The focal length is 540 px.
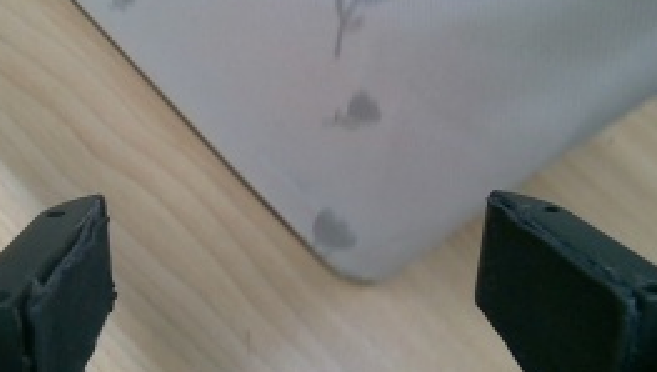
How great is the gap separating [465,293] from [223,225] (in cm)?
11.7

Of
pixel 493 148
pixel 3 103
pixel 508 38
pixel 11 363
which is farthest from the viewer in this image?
pixel 3 103

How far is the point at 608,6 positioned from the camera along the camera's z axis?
0.134 meters

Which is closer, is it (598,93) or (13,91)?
(598,93)

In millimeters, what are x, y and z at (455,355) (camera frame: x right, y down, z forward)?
(53, 73, 241)

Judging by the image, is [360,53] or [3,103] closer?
[360,53]

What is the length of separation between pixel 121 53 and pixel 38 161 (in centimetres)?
7.1

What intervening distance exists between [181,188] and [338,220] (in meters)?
0.067

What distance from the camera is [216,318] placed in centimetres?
20.1

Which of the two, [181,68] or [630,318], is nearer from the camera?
[630,318]

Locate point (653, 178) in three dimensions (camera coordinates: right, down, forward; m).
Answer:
(0.204, -0.005, 0.377)

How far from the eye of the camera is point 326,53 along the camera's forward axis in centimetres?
17.5

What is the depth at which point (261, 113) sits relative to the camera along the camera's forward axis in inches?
8.07

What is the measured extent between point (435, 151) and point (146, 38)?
131 mm

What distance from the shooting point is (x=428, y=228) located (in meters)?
0.197

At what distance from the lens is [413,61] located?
15.9cm

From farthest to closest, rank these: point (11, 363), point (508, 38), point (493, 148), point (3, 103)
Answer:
point (3, 103) > point (493, 148) > point (508, 38) > point (11, 363)

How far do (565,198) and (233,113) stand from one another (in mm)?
209

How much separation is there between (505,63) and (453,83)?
0.015 m

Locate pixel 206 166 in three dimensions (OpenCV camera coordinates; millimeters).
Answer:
(-54, -9, 233)

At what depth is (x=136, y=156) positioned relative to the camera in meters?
0.220

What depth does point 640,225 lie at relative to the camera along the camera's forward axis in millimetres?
345

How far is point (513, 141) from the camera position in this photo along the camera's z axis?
0.531 ft
